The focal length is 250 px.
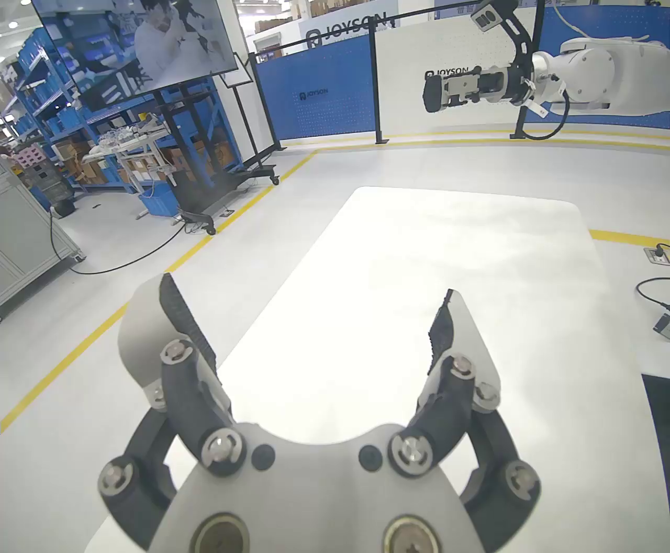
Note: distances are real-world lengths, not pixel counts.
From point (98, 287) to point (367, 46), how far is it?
3352 mm

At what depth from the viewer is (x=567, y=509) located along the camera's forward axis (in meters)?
0.222

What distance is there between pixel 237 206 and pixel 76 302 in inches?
60.26

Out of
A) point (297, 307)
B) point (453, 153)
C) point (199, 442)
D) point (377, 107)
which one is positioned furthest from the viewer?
point (377, 107)

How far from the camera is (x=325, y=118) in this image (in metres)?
3.129

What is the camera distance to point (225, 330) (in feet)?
4.293

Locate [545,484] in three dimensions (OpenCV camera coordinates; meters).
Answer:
(0.244, 0.220, 0.243)

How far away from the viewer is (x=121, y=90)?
1.443 meters

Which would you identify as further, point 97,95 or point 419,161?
point 419,161

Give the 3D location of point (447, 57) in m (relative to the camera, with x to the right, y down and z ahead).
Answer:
(1.209, -2.121, 2.225)

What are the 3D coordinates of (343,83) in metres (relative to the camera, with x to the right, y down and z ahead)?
(0.266, -2.246, 2.759)

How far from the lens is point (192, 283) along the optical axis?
1.679m

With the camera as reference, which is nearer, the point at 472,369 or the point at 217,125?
the point at 472,369

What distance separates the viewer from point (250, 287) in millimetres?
1525

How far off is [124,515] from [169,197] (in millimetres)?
3108

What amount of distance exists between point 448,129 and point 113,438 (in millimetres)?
3671

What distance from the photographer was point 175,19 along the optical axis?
5.040ft

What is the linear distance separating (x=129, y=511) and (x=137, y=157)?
322.4 centimetres

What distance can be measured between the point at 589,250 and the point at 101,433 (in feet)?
5.712

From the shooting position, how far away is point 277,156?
344.8 centimetres

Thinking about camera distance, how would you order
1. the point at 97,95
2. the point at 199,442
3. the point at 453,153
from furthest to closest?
the point at 453,153 > the point at 97,95 > the point at 199,442

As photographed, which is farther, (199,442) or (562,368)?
(562,368)

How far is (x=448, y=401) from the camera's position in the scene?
0.236ft
